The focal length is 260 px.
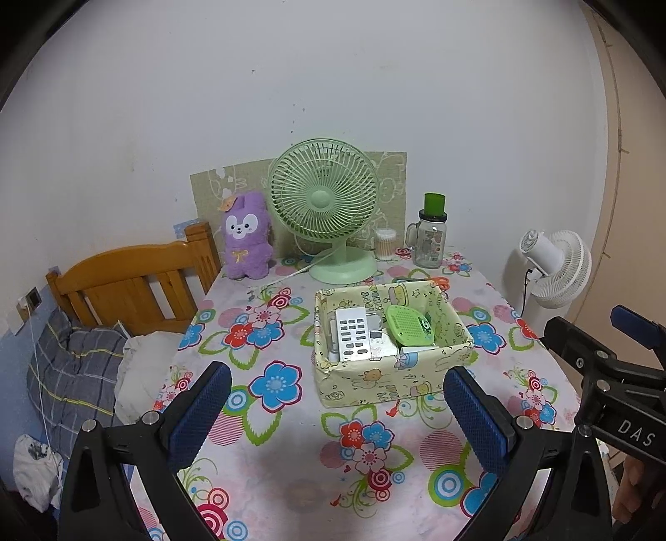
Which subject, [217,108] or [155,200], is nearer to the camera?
[217,108]

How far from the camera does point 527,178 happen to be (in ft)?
2.102

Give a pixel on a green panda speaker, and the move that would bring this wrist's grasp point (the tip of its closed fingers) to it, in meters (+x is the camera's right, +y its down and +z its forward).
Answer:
(410,325), offset (0.112, 0.017, 0.240)

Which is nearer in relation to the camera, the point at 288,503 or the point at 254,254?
the point at 288,503

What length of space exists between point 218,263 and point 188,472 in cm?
58.1

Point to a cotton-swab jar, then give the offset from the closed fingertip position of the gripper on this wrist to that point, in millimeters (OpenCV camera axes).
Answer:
(385, 243), offset (131, -159, 523)

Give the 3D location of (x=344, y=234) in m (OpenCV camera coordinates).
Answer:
(0.019, -0.115, 0.516)

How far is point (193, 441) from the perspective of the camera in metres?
0.068

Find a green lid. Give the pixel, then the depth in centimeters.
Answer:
[434, 204], 54.4 centimeters

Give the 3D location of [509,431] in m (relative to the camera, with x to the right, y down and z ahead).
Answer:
(0.055, 0.044, 0.058)

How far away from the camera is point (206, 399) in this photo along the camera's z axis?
0.083 meters

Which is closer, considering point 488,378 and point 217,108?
point 488,378

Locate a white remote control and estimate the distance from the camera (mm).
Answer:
(351,332), 354 mm

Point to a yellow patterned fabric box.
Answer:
[375,385]

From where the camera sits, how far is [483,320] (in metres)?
0.446

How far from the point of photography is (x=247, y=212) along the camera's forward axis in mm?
595

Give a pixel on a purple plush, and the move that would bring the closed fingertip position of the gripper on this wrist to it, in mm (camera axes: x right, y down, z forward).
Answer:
(245, 237), offset (-221, -166, 460)

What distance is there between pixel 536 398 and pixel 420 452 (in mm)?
214

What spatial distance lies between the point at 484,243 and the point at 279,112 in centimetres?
75.4

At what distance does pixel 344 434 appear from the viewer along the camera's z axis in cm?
29.2

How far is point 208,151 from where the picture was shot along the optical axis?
1.784ft

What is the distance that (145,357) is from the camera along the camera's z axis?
0.477 metres

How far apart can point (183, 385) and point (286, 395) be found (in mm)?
185
